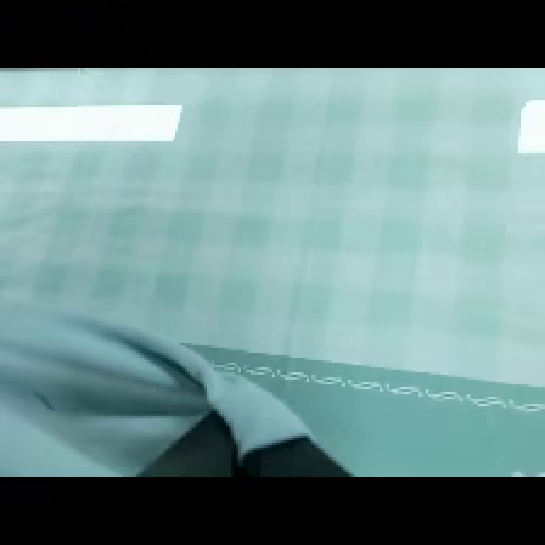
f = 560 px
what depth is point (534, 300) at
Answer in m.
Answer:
0.513m
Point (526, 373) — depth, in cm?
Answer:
49.5cm
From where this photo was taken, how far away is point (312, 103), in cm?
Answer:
65.1cm
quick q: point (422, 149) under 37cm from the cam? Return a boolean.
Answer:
false
